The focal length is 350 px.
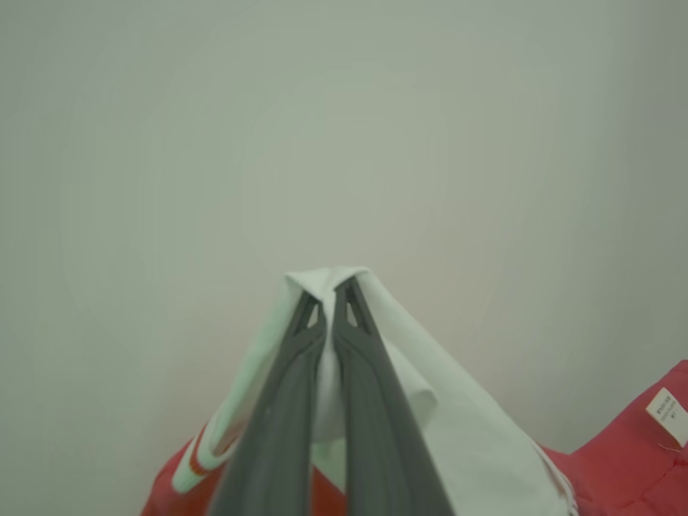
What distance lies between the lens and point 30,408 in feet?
0.655

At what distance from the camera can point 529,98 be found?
0.407m

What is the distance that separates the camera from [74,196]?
0.241 meters

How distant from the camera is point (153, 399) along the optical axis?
0.766 feet

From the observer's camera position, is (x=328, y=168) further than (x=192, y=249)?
Yes

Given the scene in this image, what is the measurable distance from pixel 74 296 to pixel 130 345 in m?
0.048

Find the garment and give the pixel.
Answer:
(475, 437)

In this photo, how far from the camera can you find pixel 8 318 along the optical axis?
0.193m

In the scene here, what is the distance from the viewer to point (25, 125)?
238mm

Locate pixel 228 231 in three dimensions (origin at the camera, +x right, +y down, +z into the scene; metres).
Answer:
(-0.098, -0.023, 0.294)

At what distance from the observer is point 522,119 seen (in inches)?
16.10

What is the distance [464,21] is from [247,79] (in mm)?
238

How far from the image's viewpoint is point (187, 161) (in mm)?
280

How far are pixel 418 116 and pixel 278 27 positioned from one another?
0.154 meters

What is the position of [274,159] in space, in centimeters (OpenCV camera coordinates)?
(-6.0, -8.6, 30.2)

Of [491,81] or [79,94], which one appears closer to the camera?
[79,94]

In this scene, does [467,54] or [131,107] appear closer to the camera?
[131,107]

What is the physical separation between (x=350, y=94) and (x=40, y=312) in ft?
0.969
